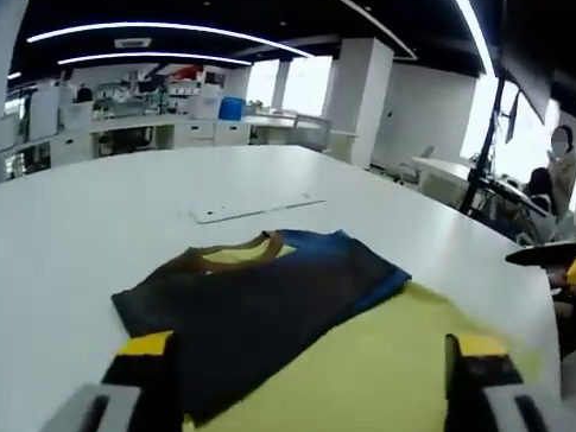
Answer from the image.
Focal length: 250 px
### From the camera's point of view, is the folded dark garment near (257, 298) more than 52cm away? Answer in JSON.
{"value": false}

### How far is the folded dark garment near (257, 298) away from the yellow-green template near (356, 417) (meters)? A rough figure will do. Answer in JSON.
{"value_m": 0.15}

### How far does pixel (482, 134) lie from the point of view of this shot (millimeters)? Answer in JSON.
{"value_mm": 3564}

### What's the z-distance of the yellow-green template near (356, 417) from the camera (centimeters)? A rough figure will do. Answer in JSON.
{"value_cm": 14}

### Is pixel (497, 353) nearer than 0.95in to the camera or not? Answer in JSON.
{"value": false}

